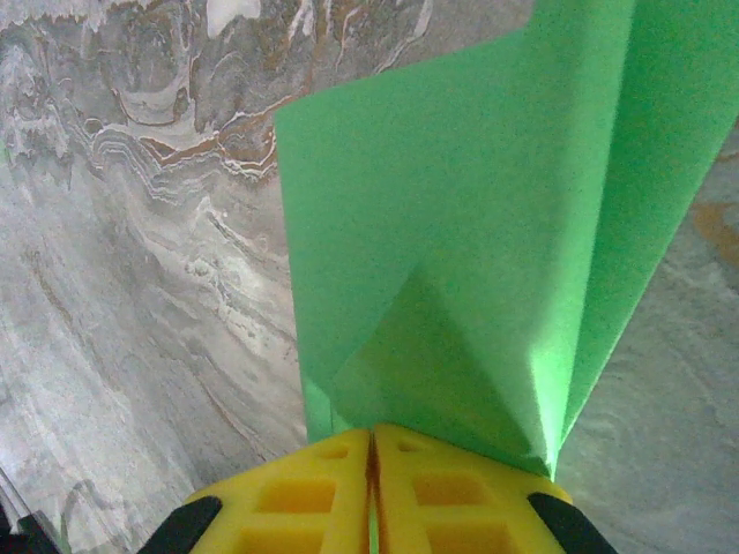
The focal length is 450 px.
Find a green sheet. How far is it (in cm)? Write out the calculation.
Pixel: (486, 196)
Endpoints: (507, 36), (507, 462)
Apparent size = 462 − 36 = 426 px
True size ≈ 6.6 cm
Distance = focal length × true size ÷ apparent size = 450 × 6.6 ÷ 426 = 7.0 cm
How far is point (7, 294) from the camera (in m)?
0.31
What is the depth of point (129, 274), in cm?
16.6
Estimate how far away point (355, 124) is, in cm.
8.3
